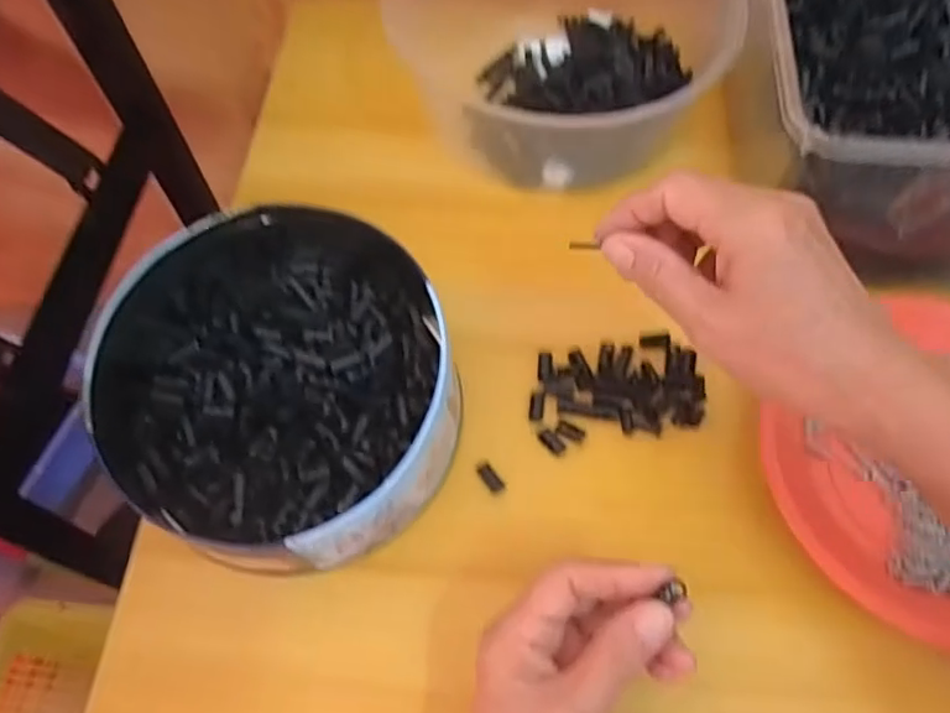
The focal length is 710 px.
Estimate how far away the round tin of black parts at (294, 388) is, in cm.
39.5
